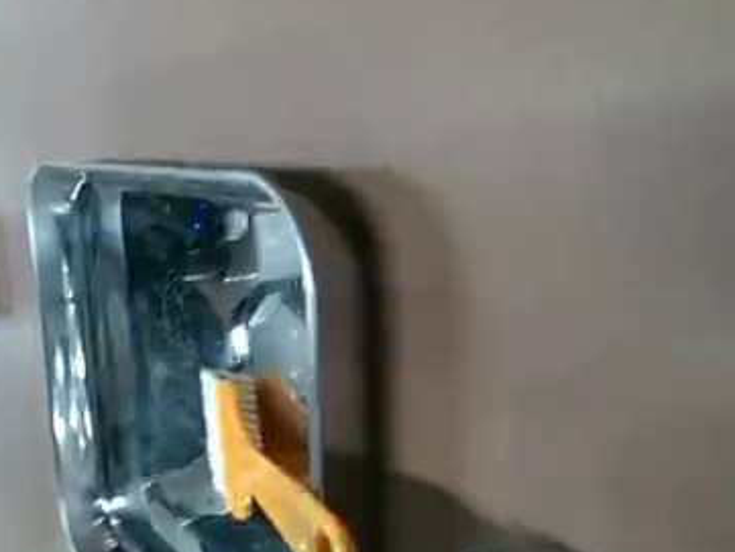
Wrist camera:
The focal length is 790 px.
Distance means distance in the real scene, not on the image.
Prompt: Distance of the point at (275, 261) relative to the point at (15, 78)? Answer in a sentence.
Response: From the point at (15, 78) to the point at (275, 261) it is 34.6 centimetres.

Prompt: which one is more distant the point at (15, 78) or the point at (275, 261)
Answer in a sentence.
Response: Of the pair the point at (15, 78) and the point at (275, 261), the one farther out is the point at (15, 78).

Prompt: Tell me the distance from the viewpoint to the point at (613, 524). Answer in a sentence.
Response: The point at (613, 524) is at a depth of 13.9 centimetres.

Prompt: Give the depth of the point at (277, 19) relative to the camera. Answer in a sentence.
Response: Measured from the camera, the point at (277, 19) is 21.0 centimetres away.

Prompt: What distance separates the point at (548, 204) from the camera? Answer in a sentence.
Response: In camera coordinates, the point at (548, 204) has a depth of 14.3 centimetres.

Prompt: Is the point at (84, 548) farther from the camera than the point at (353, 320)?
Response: yes

